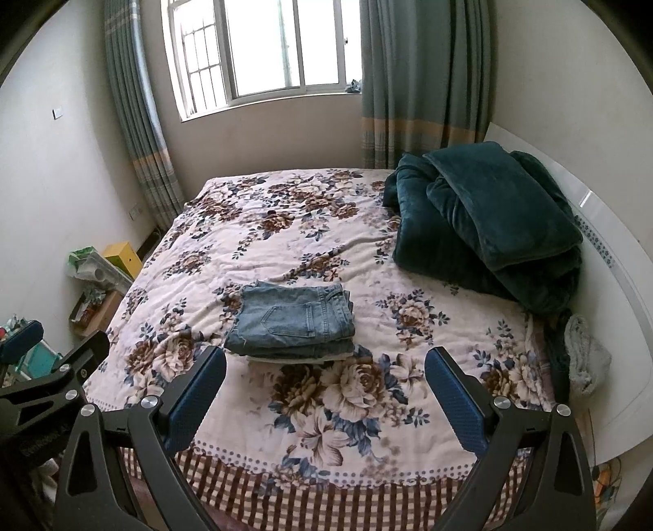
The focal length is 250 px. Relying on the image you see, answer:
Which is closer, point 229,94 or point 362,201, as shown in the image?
point 362,201

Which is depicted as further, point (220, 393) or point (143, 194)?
point (143, 194)

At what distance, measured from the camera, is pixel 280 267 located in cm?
96.7

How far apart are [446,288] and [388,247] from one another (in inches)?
11.66

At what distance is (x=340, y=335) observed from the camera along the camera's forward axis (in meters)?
0.64

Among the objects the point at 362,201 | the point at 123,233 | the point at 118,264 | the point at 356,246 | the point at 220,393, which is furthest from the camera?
the point at 123,233

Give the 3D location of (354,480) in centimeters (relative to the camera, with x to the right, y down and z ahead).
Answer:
(7.7, 48.6, 45.0)

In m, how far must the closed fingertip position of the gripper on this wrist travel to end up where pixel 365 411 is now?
0.56

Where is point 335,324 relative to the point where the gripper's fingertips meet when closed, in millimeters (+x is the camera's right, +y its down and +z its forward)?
(34, 88, 522)

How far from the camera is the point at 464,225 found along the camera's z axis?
0.75 meters

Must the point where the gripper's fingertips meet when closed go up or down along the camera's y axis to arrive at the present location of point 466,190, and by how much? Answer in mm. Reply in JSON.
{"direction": "up", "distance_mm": 354}

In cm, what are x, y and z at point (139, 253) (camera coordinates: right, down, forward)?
(-174.2, -22.3, 193.0)

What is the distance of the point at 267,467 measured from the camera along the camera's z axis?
48.1 cm

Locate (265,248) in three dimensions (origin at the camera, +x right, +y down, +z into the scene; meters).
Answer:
(-0.241, -0.124, 1.062)

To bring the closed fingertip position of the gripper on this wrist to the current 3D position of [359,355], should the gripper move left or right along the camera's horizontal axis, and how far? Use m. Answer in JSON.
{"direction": "right", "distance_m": 0.108}

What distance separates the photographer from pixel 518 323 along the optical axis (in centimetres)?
69.2

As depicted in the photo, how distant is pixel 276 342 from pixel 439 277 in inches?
24.47

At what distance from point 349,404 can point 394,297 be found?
39.7 centimetres

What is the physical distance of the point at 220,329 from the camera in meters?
0.78

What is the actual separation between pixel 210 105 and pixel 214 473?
2.42m

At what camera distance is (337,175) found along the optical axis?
1.48 meters

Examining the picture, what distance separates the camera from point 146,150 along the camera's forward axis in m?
1.55

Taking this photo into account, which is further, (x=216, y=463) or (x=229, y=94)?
(x=229, y=94)

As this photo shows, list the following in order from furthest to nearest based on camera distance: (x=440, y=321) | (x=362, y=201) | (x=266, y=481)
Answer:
1. (x=362, y=201)
2. (x=440, y=321)
3. (x=266, y=481)

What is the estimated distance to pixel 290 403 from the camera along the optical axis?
0.61 meters

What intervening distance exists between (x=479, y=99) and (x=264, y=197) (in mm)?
1600

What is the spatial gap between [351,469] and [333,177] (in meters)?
1.46
